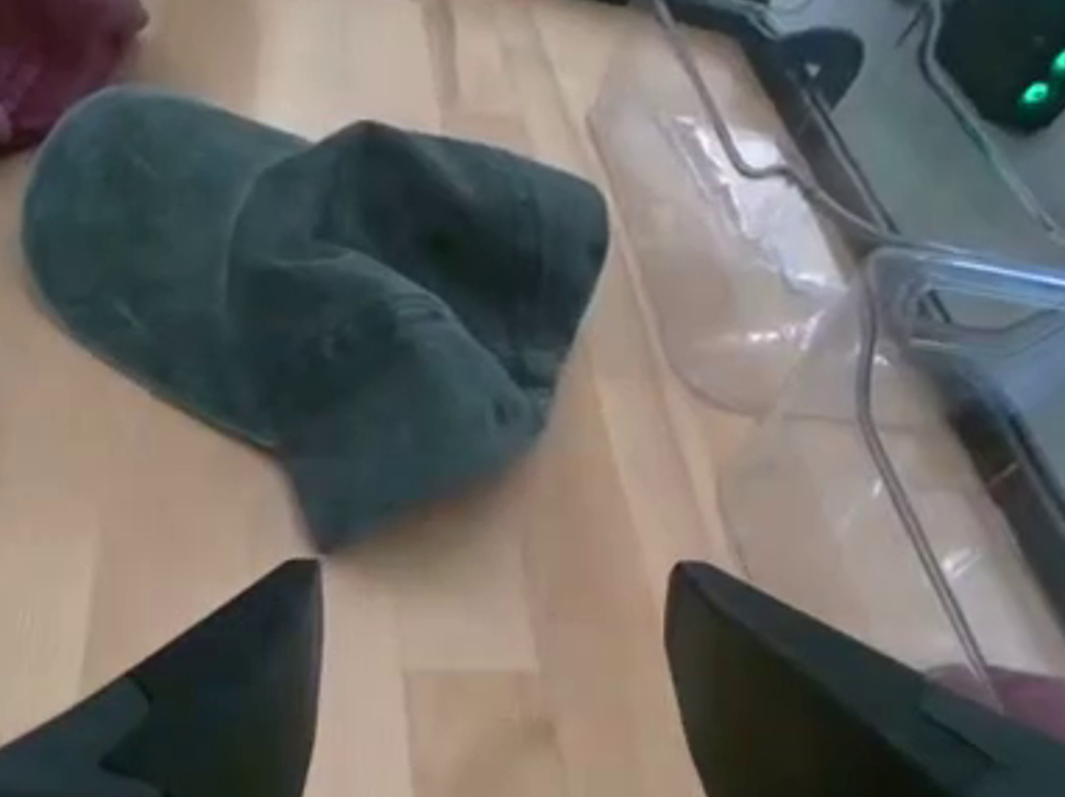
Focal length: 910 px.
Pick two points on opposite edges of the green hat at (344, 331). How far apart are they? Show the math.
Actual span: about 21.0 cm
Edge pixels: (26, 252), (553, 383)
Span in pixels = sqrt((553 - 26)^2 + (383 - 252)^2) = 543 px
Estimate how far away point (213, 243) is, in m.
0.332
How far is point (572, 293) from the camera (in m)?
0.380
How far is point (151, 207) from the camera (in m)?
0.340
